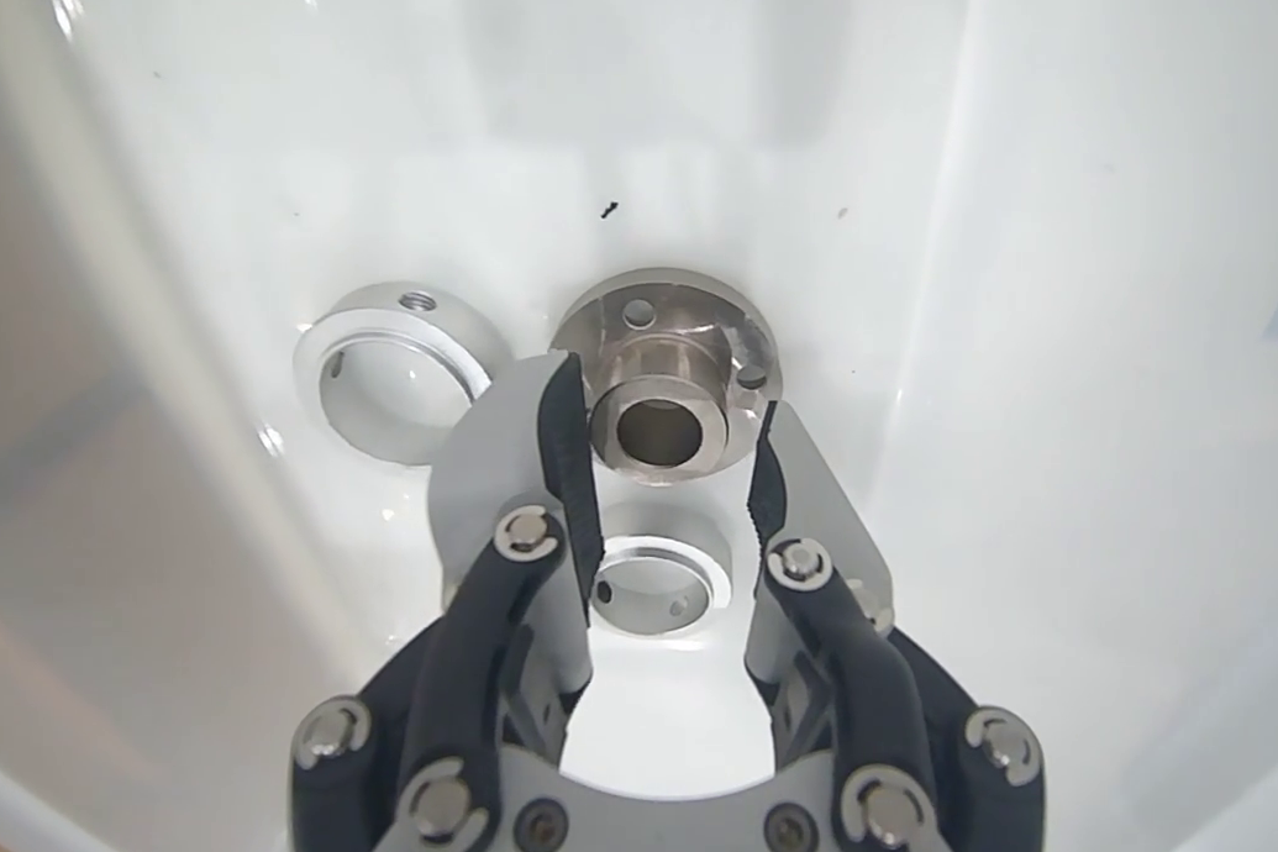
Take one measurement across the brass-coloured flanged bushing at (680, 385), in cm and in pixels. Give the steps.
Physical size: about 4.7 cm
Edge pixels: (633, 271), (716, 472)
Size in pixels = sqrt((716 - 633)^2 + (472 - 271)^2) = 217 px
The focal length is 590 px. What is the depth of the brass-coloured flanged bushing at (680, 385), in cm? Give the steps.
Depth = focal length * physical size / size in pixels = 590 * 4.7 / 217 = 12.8 cm
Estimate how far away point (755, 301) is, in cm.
13.5
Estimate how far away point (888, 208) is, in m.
0.122
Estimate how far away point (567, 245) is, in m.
0.129
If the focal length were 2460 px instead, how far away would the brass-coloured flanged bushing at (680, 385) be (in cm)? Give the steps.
Depth = focal length * physical size / size in pixels = 2460 * 4.7 / 217 = 53.3 cm
